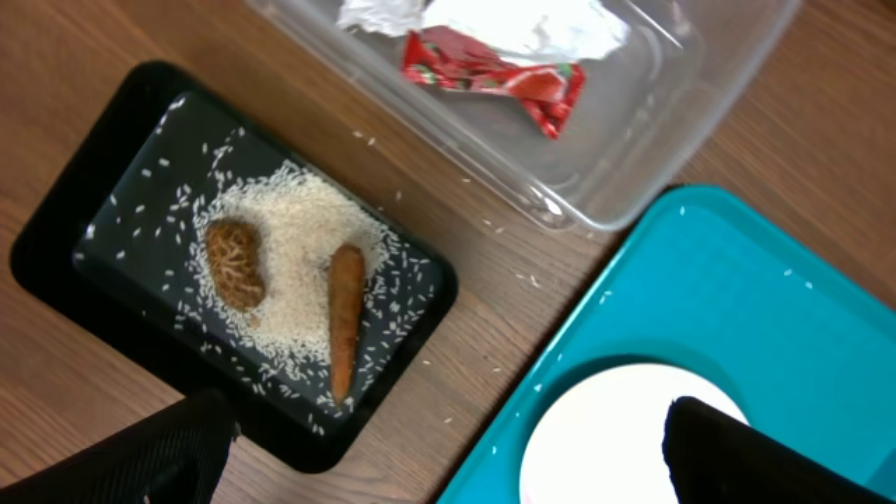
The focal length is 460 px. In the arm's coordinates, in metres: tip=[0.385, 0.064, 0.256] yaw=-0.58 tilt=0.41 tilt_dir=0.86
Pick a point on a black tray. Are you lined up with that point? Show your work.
Black tray: pixel (165, 121)
Where the gripper would land: (429, 280)
Gap right in the picture ≈ -0.198 m
Gap up in the picture ≈ 0.119 m
Picture right, in the arm's axes = (cos(yaw), sin(yaw)) = (cos(-0.58), sin(-0.58)) = (0.836, -0.548)
Picture up, in the arm's axes = (-sin(yaw), cos(yaw)) = (0.548, 0.836)
Move = gap right × picture right + gap up × picture up = -0.198 × (0.836, -0.548) + 0.119 × (0.548, 0.836) = (-0.100, 0.208) m
New position = tip + move = (0.385, 0.064) + (-0.100, 0.208) = (0.285, 0.272) m
Length of the move = √((-0.100)² + 0.208²) = 0.231 m
Lined up (within 0.02 m)? 0.231 ≥ 0.02, so no
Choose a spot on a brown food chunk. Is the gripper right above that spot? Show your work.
Brown food chunk: pixel (231, 237)
Where the gripper would land: (429, 280)
Gap right in the picture ≈ -0.140 m
Gap up in the picture ≈ 0.034 m
Picture right, in the arm's axes = (cos(yaw), sin(yaw)) = (cos(-0.58), sin(-0.58)) = (0.836, -0.548)
Picture up, in the arm's axes = (-sin(yaw), cos(yaw)) = (0.548, 0.836)
Move = gap right × picture right + gap up × picture up = -0.140 × (0.836, -0.548) + 0.034 × (0.548, 0.836) = (-0.098, 0.105) m
New position = tip + move = (0.385, 0.064) + (-0.098, 0.105) = (0.287, 0.169) m
Length of the move = √((-0.098)² + 0.105²) = 0.144 m
Lined up (within 0.02 m)? 0.144 ≥ 0.02, so no
